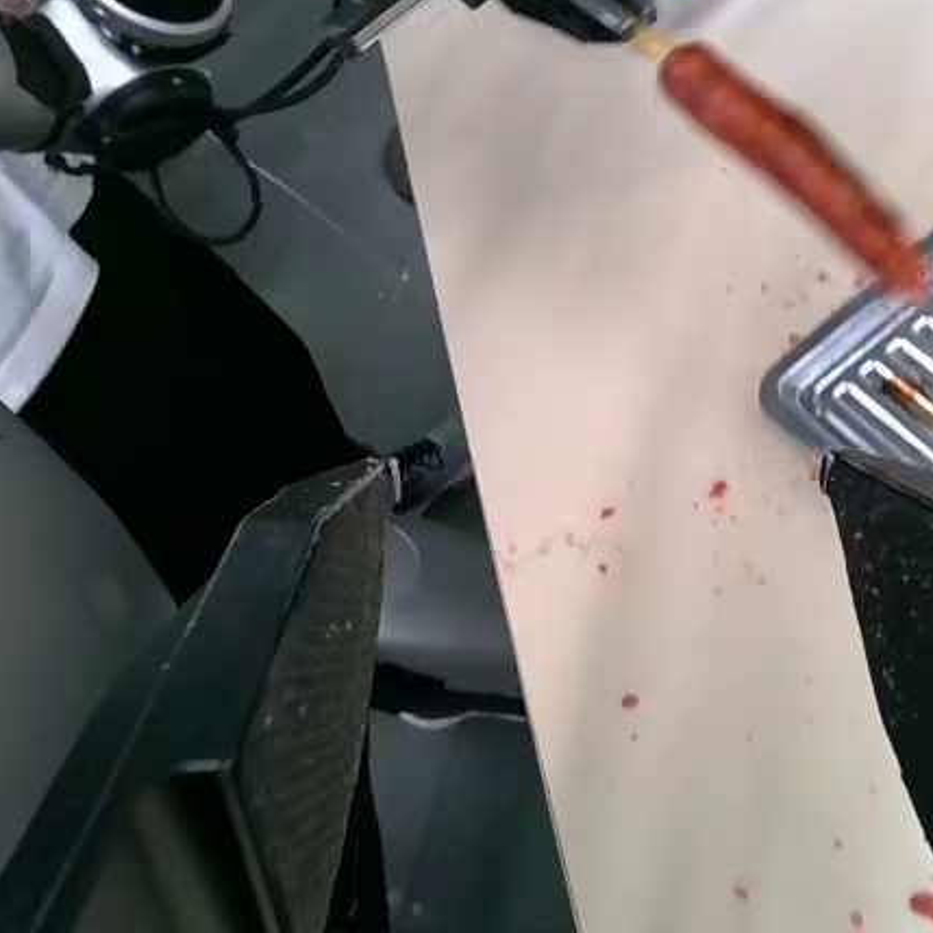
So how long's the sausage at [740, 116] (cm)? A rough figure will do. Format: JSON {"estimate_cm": 8}
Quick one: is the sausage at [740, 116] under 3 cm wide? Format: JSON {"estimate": true}
